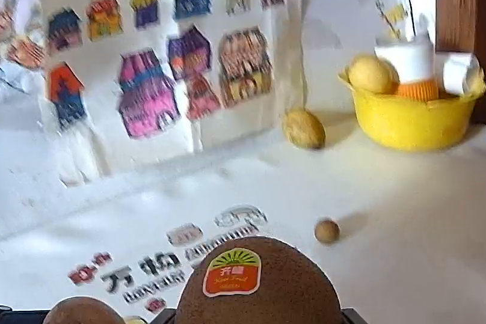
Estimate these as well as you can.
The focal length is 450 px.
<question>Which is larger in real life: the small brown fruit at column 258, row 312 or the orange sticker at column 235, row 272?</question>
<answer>the small brown fruit</answer>
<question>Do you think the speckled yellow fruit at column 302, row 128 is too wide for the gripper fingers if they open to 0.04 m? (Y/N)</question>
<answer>Y</answer>
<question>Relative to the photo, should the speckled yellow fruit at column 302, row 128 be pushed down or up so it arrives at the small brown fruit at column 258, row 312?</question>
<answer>down</answer>
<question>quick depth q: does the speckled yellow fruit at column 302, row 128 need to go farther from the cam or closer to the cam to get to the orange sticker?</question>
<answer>closer</answer>
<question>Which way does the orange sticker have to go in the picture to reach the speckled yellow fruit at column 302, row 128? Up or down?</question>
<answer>up</answer>
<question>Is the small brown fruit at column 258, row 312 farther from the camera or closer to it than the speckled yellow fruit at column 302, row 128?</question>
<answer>closer</answer>
